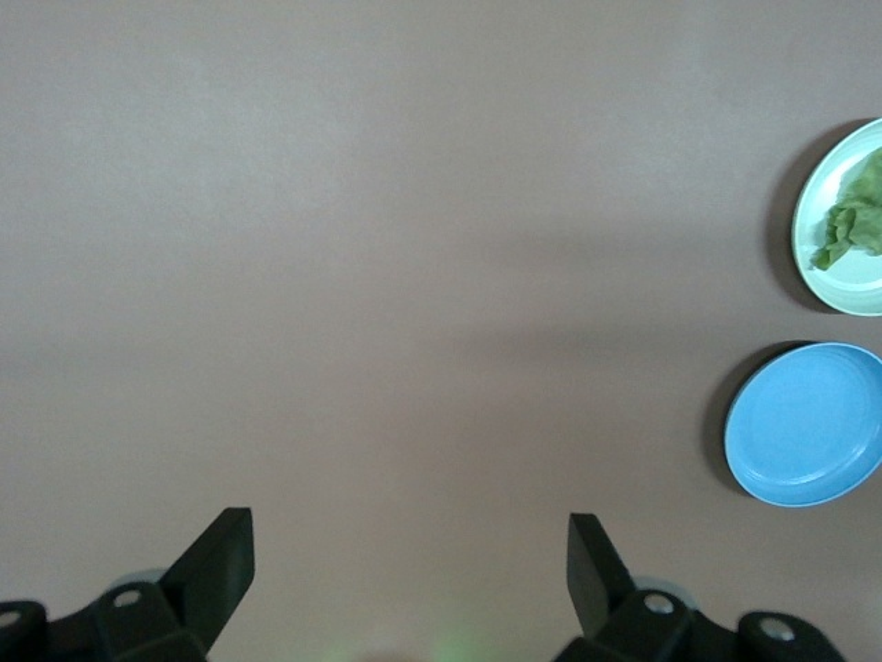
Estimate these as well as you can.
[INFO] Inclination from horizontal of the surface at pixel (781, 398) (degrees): 1
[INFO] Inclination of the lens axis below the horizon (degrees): 75
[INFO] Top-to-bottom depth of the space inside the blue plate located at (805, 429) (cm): 1.3
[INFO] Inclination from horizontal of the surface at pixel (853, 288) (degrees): 18
